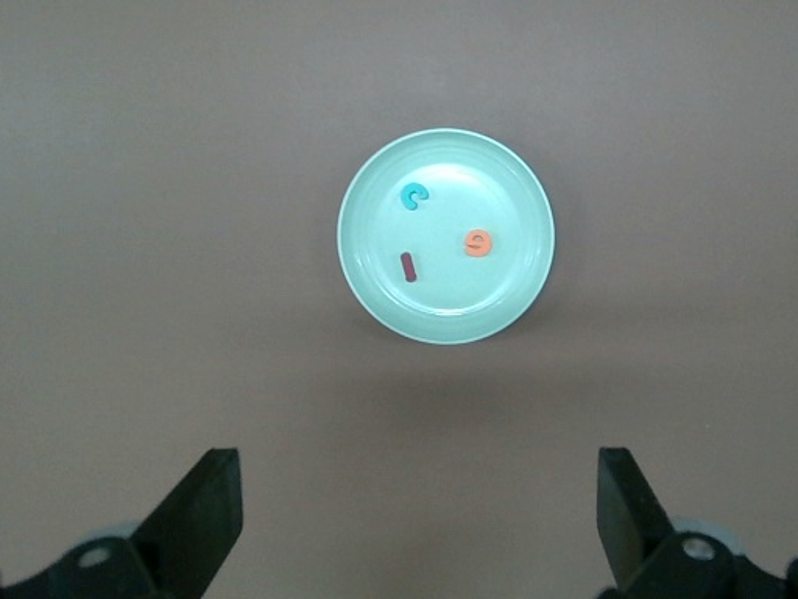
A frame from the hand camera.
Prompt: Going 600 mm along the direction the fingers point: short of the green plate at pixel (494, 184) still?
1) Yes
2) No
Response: 2

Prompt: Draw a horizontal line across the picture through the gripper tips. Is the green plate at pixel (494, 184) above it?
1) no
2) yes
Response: 2

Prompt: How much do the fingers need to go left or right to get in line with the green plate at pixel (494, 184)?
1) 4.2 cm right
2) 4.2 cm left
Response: 1

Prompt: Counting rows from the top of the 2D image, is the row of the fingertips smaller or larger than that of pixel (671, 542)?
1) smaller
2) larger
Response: 1

